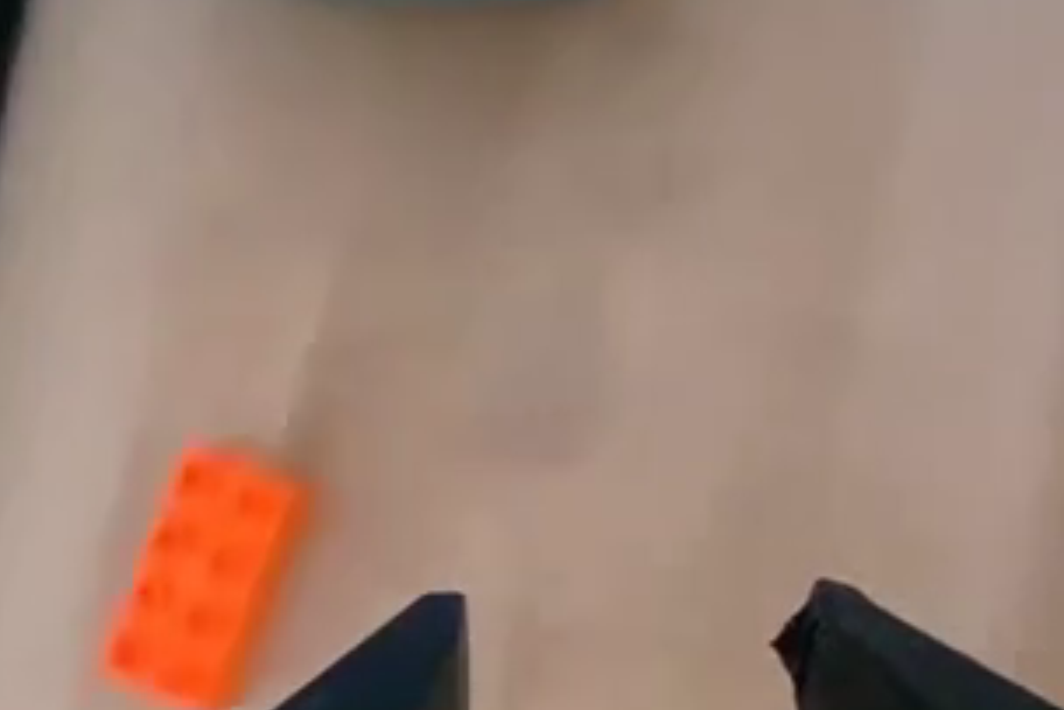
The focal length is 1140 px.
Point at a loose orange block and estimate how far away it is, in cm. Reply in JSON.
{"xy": [204, 571], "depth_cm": 28.1}
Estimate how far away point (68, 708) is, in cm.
30.8
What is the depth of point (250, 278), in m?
0.305
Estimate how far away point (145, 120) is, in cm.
31.5
